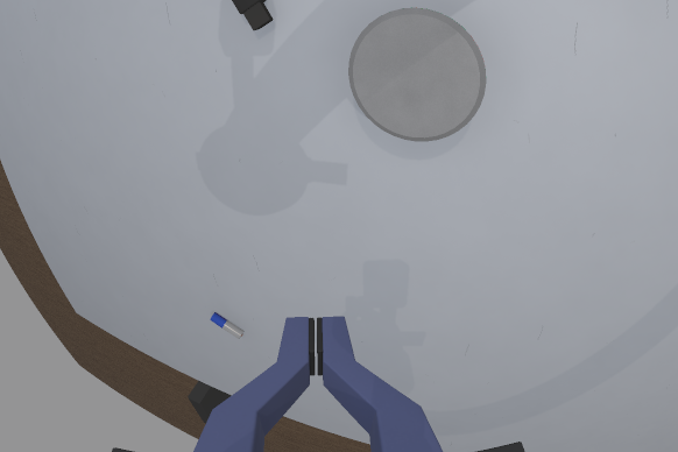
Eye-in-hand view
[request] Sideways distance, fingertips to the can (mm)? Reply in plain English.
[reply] 61 mm right, approximately.
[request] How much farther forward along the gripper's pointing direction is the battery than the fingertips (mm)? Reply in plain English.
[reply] It's 250 mm.
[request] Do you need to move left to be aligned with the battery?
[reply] Yes
